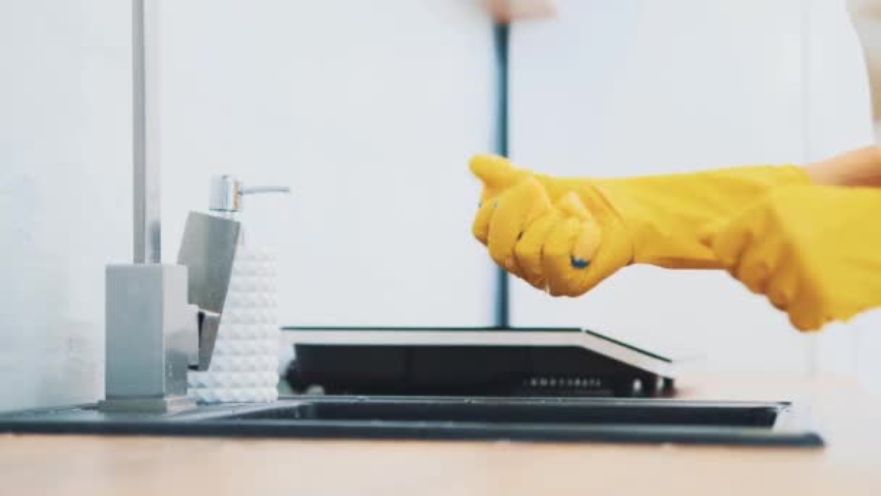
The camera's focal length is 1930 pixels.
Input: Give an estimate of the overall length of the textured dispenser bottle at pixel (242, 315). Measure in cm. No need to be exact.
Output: Approximately 18 cm.
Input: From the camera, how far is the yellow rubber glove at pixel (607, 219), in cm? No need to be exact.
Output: About 149 cm from the camera.
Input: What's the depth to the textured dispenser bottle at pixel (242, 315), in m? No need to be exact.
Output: 1.66 m.
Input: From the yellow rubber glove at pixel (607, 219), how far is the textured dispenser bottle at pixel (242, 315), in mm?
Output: Around 353 mm.
